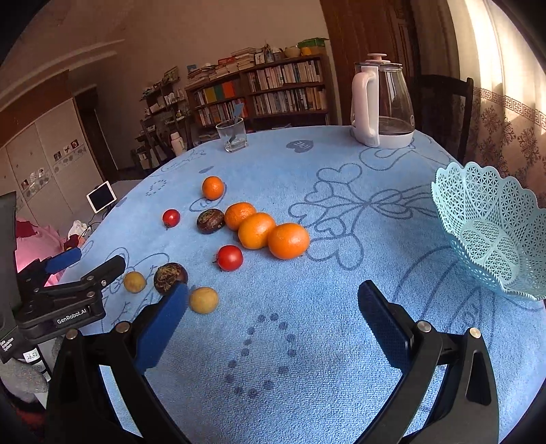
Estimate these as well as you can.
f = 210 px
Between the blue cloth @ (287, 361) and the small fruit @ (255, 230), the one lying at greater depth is the small fruit.
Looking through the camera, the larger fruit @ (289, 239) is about eight inches away.
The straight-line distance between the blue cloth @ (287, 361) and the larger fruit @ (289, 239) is four inches.
